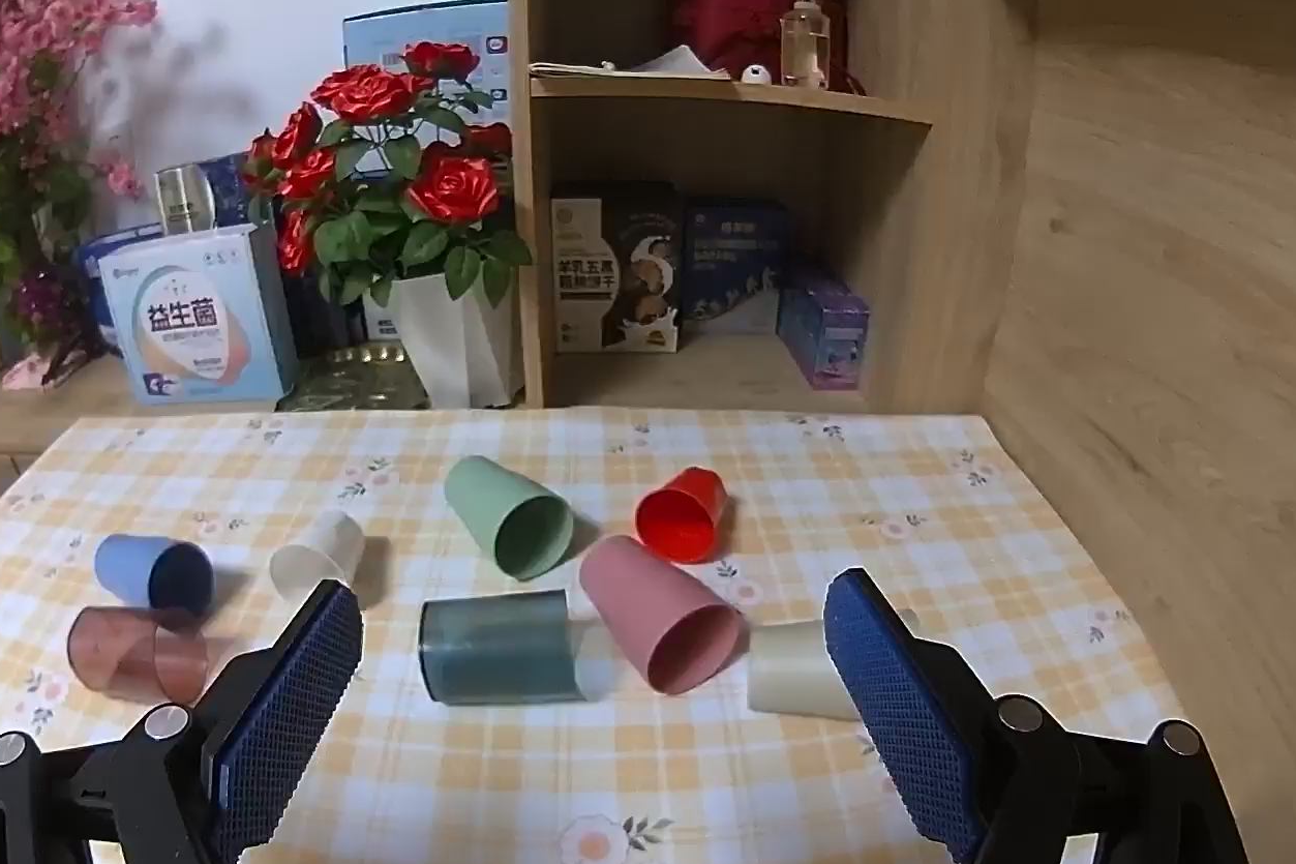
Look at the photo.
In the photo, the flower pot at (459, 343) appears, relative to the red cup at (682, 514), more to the left.
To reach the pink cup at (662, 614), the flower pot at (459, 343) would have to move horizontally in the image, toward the right.
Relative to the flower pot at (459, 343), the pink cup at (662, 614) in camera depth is closer.
